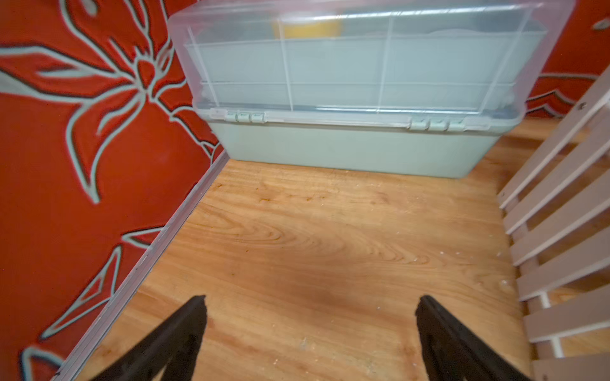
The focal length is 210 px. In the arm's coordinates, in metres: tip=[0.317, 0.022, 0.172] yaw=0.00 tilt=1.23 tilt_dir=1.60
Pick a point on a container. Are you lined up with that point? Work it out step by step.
Container: pixel (395, 85)
Where the gripper would land if it went straight down: (320, 356)
Offset right in the picture ≈ 0.098 m
Offset up in the picture ≈ 0.214 m
Picture right, in the arm's axes = (cos(yaw), sin(yaw)) = (cos(0.00), sin(0.00)) = (1.000, 0.000)
Picture up, in the arm's axes = (-sin(yaw), cos(yaw)) = (0.000, 1.000)
Move = offset right × picture right + offset up × picture up = 0.098 × (1.000, 0.000) + 0.214 × (0.000, 1.000) = (0.098, 0.214) m
New position = tip + move = (0.317, 0.022) + (0.098, 0.214) = (0.415, 0.236) m
Distance to move = √(0.098² + 0.214²) = 0.235 m
Lined up (within 0.02 m)? 0.235 ≥ 0.02, so no
